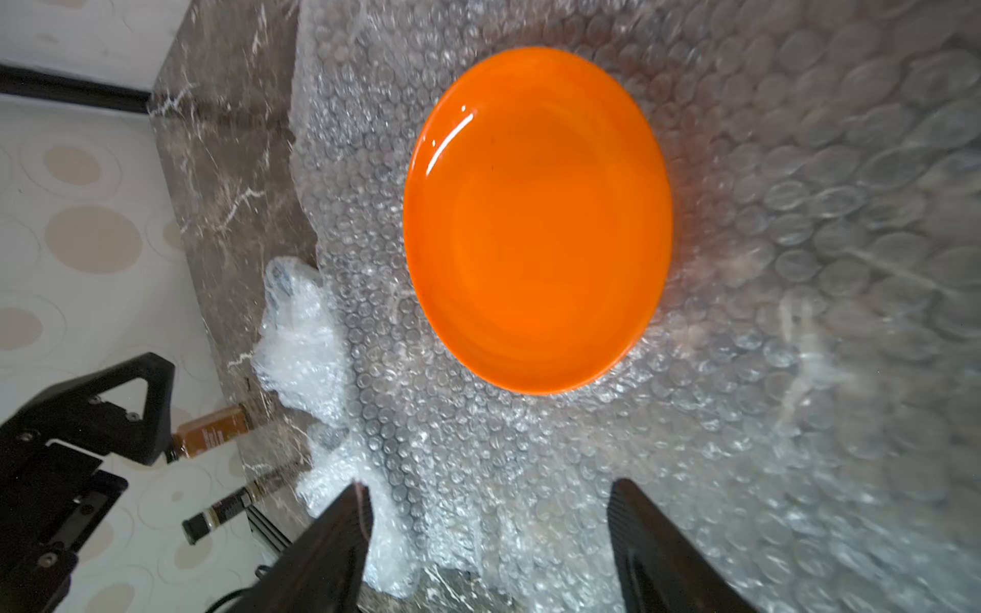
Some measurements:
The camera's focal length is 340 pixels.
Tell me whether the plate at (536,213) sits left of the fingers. No.
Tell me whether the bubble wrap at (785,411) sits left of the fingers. No.
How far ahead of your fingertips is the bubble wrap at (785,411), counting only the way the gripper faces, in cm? 3.8 centimeters.
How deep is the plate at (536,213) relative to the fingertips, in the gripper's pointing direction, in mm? 112 millimeters.
